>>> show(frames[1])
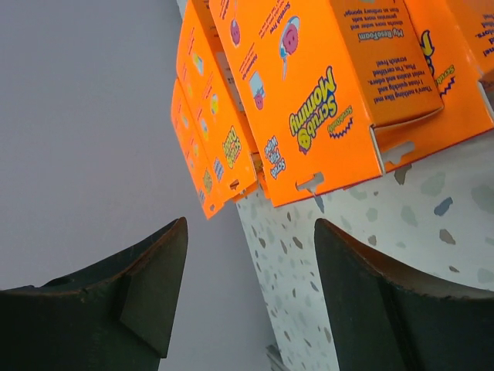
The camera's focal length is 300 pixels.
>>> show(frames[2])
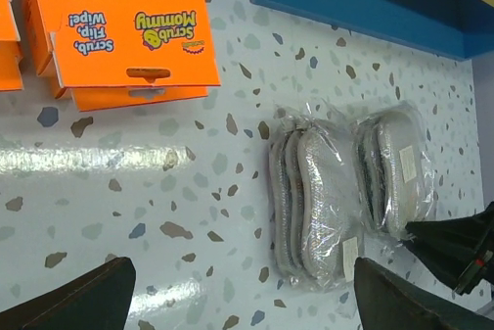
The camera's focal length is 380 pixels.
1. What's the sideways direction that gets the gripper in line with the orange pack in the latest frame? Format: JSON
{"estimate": "left"}
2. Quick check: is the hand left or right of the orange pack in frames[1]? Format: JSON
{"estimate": "left"}
